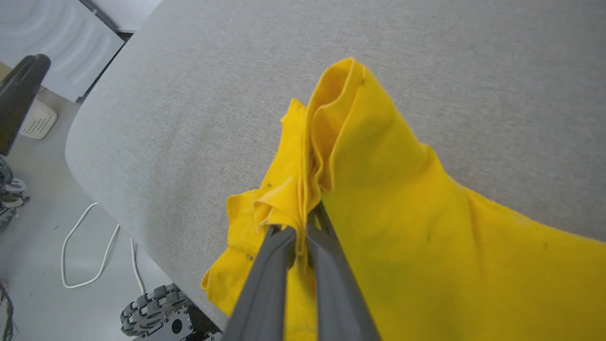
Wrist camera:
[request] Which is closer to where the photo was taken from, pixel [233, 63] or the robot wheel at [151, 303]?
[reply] pixel [233, 63]
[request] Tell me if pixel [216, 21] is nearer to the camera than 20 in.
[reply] yes
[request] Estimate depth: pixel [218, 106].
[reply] 259 mm
